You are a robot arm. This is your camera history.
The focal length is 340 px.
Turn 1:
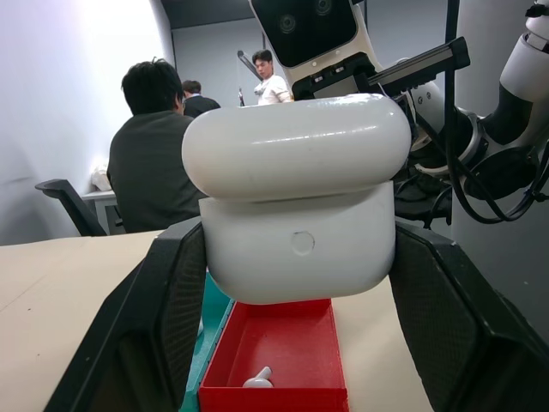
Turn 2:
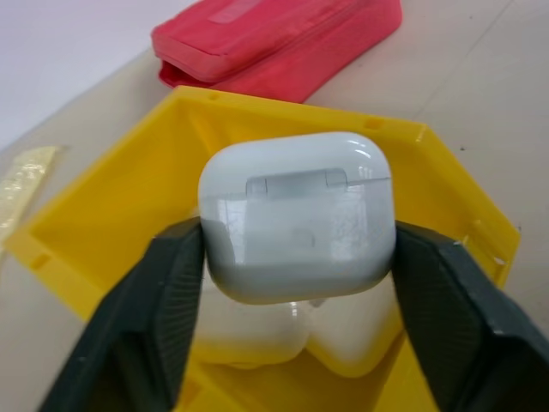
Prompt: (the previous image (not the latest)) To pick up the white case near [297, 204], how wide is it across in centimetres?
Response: I'd put it at 5.1 centimeters.

